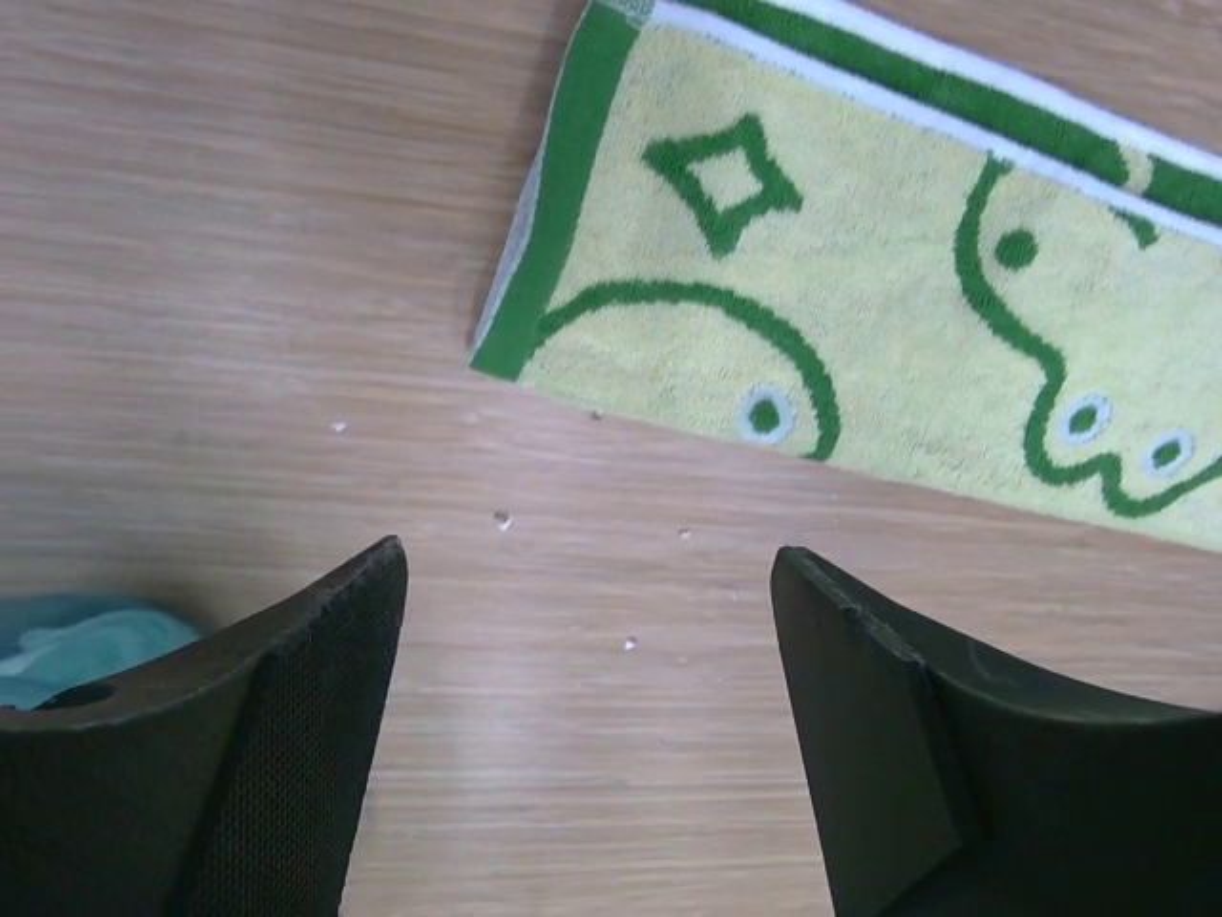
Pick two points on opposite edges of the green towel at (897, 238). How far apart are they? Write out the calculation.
Physical size ~ 13.1 cm
Edge pixels: (843, 467), (944, 43)
Size in the image = sqrt((944 - 843)**2 + (467 - 43)**2) = 436 px
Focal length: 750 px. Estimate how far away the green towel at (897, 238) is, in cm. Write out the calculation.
Depth = focal length * physical size / size in the image = 750 * 13.1 / 436 = 22.5 cm
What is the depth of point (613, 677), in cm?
30.4
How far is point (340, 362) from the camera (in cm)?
22.4
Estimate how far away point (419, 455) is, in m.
0.243
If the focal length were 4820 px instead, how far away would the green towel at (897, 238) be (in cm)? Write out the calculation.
Depth = focal length * physical size / size in the image = 4820 * 13.1 / 436 = 144.8 cm
